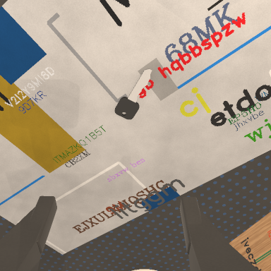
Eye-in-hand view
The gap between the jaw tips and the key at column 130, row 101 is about 11.9 centimeters.
